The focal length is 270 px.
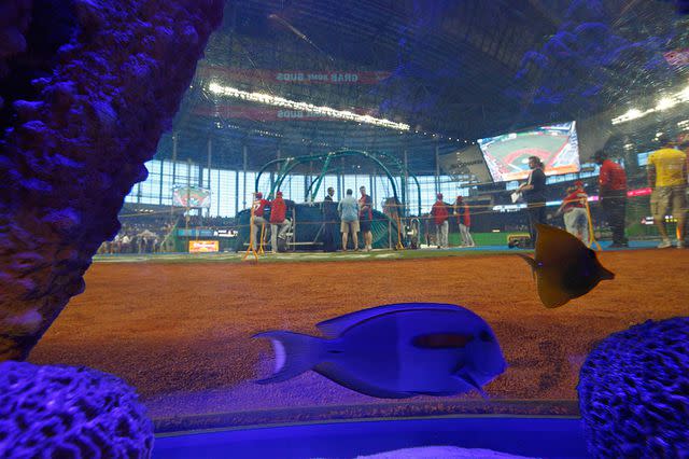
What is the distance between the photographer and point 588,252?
21.7 inches

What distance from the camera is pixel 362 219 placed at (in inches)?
47.7

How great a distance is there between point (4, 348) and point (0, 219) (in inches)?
7.2

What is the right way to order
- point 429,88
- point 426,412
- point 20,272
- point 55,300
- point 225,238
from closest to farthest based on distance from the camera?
1. point 20,272
2. point 55,300
3. point 426,412
4. point 429,88
5. point 225,238

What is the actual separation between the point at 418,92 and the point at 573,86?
471mm

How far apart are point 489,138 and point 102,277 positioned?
155 cm

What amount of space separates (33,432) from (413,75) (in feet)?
3.77

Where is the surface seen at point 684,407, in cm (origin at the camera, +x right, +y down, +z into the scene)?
(31, 16, 25)

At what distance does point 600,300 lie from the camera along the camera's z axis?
0.74m

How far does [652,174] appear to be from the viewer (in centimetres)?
87

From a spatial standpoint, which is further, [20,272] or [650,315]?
[650,315]

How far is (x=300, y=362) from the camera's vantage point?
0.39 m

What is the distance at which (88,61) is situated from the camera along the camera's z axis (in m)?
0.35

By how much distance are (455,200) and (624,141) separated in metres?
0.53

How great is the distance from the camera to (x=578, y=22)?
0.72 meters

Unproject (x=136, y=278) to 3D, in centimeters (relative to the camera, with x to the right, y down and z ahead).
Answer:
(-76, 18, 100)

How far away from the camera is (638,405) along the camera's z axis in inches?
11.1

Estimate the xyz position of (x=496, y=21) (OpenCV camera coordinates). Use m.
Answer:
(0.43, -0.59, 0.78)

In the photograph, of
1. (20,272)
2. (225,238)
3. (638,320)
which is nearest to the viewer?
(20,272)

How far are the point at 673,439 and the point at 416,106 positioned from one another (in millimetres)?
1066

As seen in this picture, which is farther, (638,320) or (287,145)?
(287,145)

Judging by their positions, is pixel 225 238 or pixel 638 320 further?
pixel 225 238

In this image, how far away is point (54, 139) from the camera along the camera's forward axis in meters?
0.33
